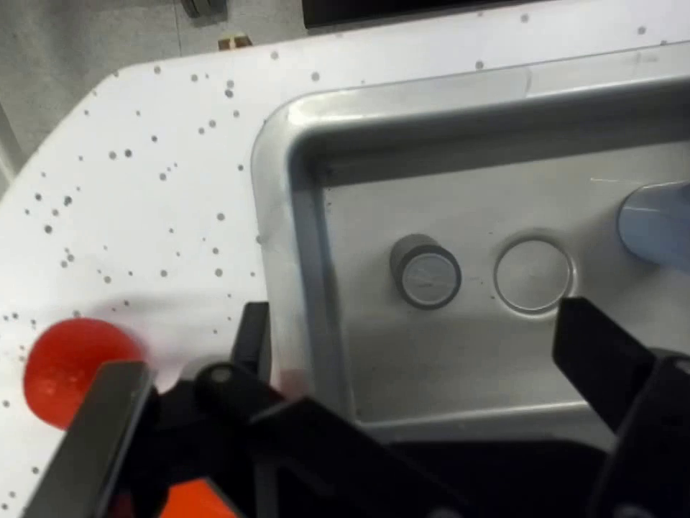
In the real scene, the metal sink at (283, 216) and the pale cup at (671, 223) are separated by 160 mm, point to point.
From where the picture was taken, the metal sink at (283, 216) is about 209 mm away.
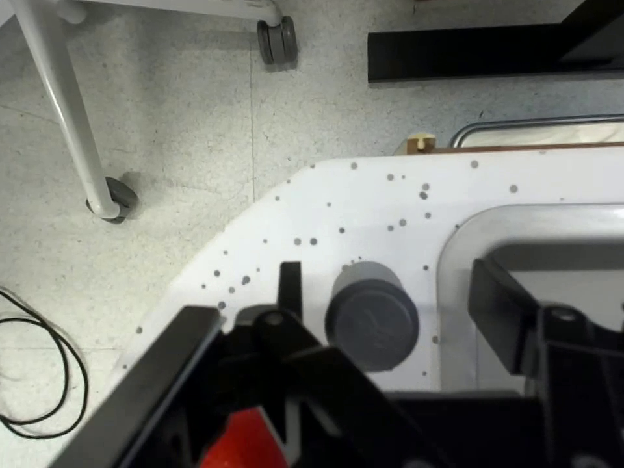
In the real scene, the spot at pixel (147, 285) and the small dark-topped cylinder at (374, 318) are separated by 716 mm, point to point.
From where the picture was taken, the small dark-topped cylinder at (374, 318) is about 137 mm away.
